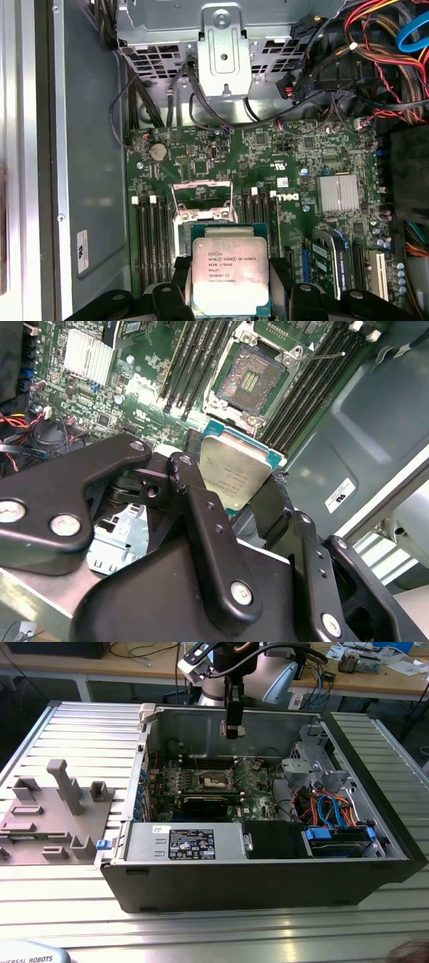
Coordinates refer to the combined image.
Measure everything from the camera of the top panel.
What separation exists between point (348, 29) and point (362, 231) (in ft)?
0.741

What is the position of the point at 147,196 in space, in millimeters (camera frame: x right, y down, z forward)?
(-79, 42, 313)

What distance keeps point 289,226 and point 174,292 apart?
0.787 ft

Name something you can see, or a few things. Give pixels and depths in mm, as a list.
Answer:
- finned heat sink [336,191]: 310 mm
- cpu cover [201,193]: 316 mm

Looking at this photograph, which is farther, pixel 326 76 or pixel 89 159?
pixel 326 76

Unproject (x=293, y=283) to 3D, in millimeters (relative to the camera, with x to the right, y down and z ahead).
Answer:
(34, 53, 113)

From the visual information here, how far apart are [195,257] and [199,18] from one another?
0.692ft

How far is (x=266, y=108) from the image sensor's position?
337 mm

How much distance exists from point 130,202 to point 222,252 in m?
0.195

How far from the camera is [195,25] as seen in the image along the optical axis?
245 mm

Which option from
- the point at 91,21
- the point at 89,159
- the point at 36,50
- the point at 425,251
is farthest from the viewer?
the point at 425,251

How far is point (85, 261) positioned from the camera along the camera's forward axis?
0.205 m

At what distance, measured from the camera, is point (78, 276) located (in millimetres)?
194

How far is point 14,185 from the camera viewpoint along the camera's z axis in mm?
326

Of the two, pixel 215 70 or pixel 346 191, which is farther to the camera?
pixel 346 191

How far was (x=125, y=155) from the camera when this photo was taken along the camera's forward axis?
12.56 inches

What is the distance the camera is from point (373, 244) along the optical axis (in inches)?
12.34

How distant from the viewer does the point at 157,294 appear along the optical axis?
0.324 ft
